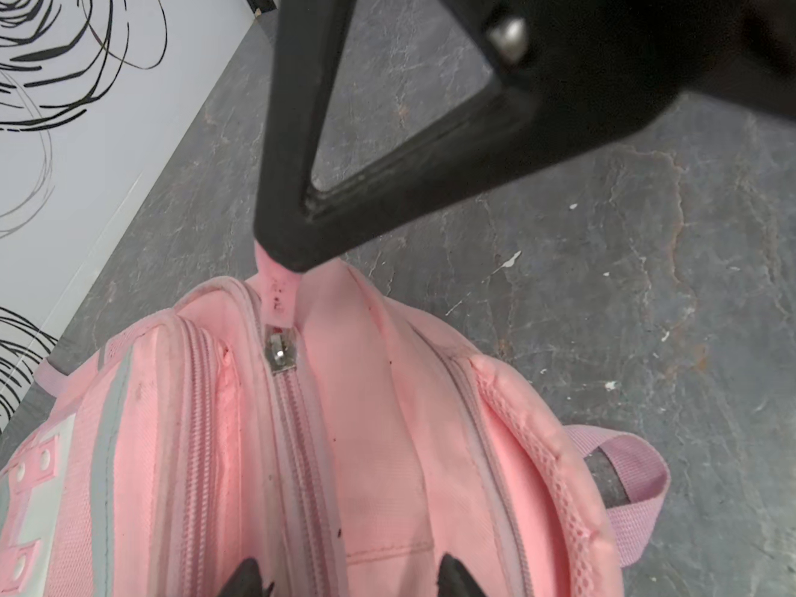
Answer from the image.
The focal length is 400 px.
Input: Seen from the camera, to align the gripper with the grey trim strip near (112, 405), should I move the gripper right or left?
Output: Left
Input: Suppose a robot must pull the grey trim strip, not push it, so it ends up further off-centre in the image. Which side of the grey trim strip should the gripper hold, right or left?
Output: Left
